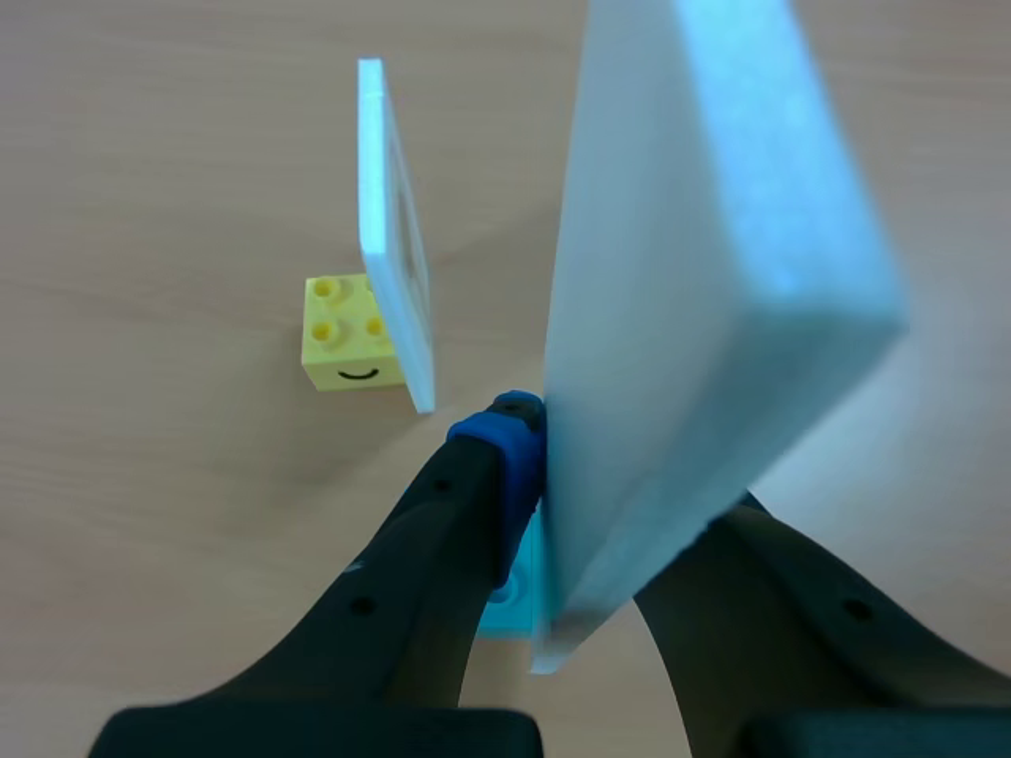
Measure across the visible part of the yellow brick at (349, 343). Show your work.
True size: about 3.3 cm
Opposite edges: (342, 276), (355, 387)
Apparent size = sqrt((355 - 342)^2 + (387 - 276)^2) = 112 px
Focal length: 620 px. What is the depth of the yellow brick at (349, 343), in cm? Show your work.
Depth = focal length * true size / apparent size = 620 * 3.3 / 112 = 18.3 cm
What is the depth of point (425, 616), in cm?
7.0
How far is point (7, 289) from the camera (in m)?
0.215
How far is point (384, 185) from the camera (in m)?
0.121
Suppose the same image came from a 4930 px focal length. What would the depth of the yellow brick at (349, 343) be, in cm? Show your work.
Depth = focal length * true size / apparent size = 4930 * 3.3 / 112 = 145.3 cm
